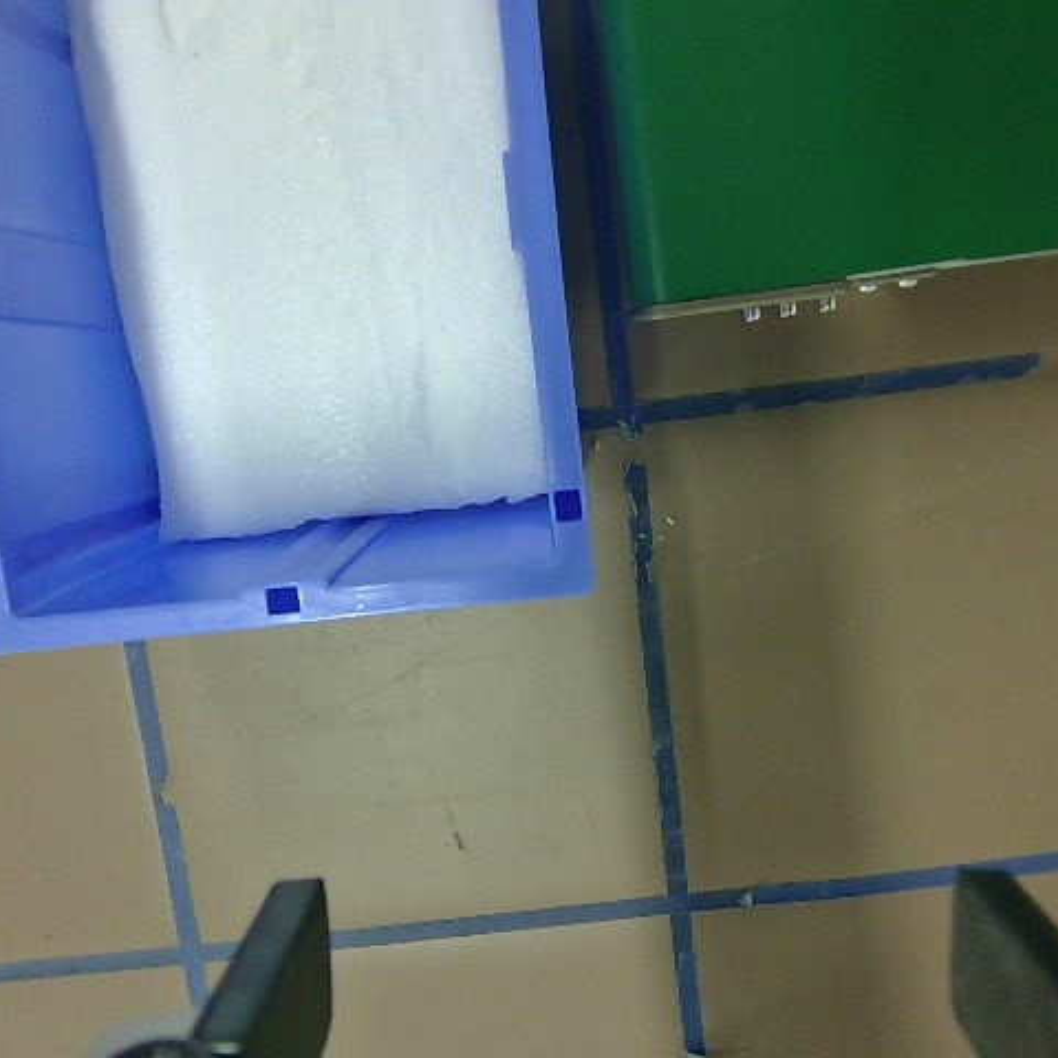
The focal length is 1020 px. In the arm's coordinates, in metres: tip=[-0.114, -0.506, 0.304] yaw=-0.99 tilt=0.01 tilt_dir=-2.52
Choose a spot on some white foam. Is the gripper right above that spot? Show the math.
White foam: pixel (318, 270)
Where the gripper would land: (584, 575)
Error right in the image ≈ -0.103 m
Error up in the image ≈ 0.133 m
Image right, in the arm's axes = (cos(yaw), sin(yaw)) = (cos(-0.99), sin(-0.99)) = (0.549, -0.836)
Image up, in the arm's axes = (-sin(yaw), cos(yaw)) = (0.836, 0.549)
Move = error right * image right + error up * image up = -0.103 * (0.549, -0.836) + 0.133 * (0.836, 0.549) = (0.055, 0.159) m
Target = tip + move = (-0.114, -0.506) + (0.055, 0.159) = (-0.059, -0.347) m
Distance to move = sqrt(0.055^2 + 0.159^2) = 0.168 m
Lined up (within 0.02 m)? 0.168 >= 0.02, so no
